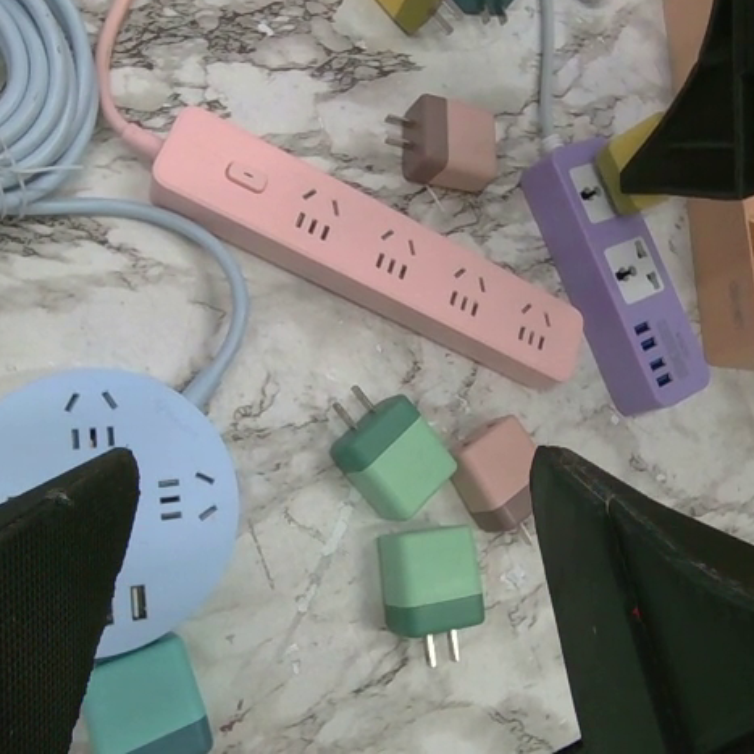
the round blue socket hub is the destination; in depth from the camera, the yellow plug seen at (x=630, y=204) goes closer
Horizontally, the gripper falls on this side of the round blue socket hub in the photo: right
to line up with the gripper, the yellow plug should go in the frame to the left.
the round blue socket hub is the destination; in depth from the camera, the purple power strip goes closer
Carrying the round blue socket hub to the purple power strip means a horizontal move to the right in the frame.
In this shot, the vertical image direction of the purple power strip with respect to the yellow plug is down.
